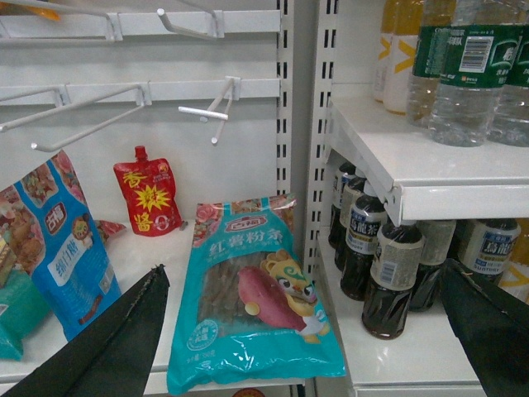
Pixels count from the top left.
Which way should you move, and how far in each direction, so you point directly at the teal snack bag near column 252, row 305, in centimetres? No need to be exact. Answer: Left by 3 cm / down by 26 cm
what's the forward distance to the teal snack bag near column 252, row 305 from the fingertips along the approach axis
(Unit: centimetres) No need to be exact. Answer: ~23 cm
